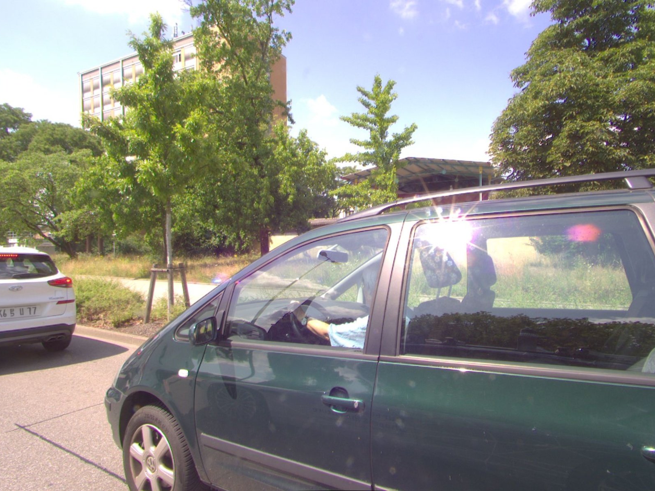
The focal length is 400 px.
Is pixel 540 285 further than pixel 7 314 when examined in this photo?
No

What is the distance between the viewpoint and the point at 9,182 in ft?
90.0

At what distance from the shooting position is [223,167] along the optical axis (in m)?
8.69

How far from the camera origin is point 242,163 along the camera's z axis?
355 inches

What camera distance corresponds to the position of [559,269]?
1321 millimetres

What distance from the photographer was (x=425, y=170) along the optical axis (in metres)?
48.4

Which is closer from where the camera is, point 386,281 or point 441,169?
point 386,281

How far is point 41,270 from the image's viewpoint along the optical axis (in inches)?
247

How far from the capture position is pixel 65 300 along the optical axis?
6.15 m

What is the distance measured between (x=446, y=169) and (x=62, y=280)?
44612 mm

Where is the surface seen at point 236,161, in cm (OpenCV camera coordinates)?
(-196, -176, 885)

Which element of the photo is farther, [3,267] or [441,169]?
[441,169]

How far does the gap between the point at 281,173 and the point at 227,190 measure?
267cm

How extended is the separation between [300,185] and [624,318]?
818 inches

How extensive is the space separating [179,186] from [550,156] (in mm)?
11244

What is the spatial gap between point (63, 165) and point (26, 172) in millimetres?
2690

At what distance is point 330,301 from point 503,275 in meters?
2.12

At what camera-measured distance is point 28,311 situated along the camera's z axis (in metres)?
5.75

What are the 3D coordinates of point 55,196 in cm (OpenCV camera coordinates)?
(-1927, -332, 2943)

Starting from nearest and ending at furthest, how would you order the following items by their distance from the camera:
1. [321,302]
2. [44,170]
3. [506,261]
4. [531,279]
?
[531,279] → [506,261] → [321,302] → [44,170]

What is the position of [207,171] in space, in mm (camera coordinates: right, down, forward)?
(-2553, -1527, 8739)

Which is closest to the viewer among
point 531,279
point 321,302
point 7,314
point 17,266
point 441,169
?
point 531,279

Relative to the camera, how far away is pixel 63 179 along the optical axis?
31126mm
